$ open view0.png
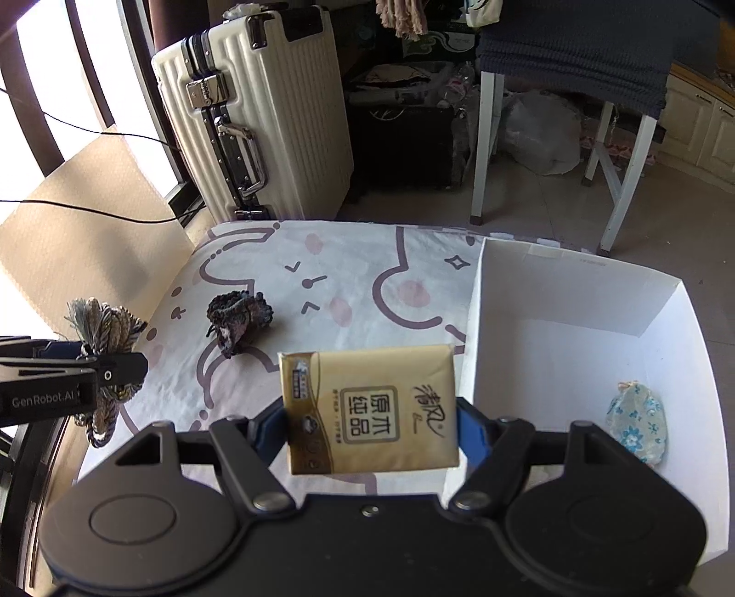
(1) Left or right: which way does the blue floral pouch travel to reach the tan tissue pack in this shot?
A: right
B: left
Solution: B
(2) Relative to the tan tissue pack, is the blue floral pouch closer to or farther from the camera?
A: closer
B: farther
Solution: B
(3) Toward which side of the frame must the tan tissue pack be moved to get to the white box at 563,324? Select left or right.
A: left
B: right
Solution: B
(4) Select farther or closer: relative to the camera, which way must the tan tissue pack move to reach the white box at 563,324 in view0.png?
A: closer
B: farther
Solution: B
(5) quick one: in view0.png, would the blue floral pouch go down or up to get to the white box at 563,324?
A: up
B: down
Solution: A
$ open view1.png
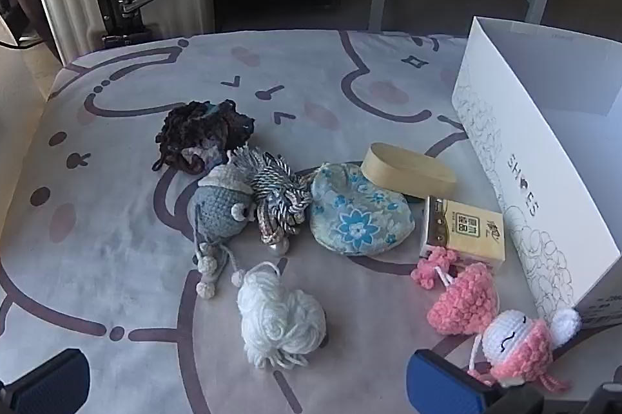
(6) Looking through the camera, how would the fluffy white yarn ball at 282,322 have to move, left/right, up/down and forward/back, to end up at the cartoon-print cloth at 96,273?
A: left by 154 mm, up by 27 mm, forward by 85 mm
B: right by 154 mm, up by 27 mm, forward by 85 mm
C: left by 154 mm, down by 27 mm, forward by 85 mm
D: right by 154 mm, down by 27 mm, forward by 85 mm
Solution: A
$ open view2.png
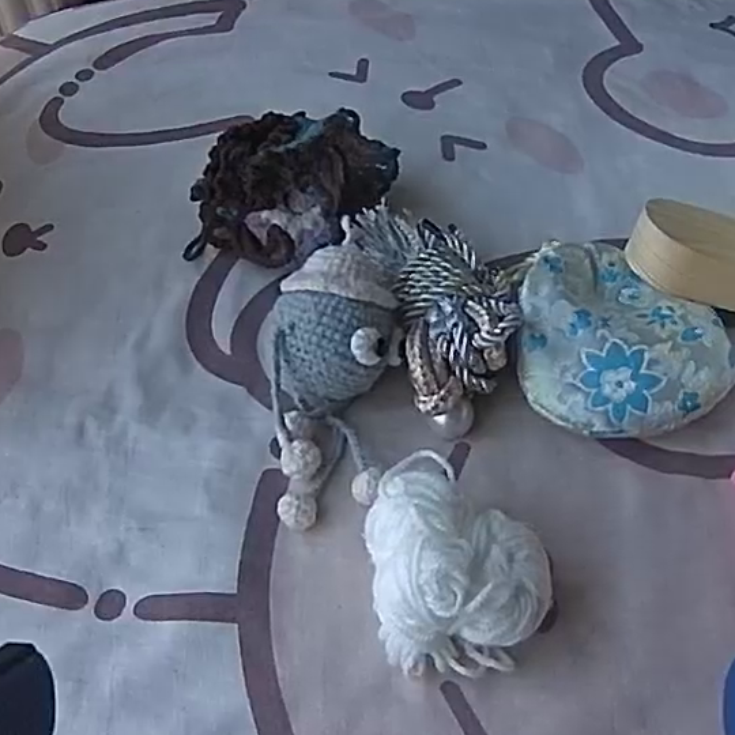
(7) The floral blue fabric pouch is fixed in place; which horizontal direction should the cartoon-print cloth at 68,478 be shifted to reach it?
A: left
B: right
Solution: B
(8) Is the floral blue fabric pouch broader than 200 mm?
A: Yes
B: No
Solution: B
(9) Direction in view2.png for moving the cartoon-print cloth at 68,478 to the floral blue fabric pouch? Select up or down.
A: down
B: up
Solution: B
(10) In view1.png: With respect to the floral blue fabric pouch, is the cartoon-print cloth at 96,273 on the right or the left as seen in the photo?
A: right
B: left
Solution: B
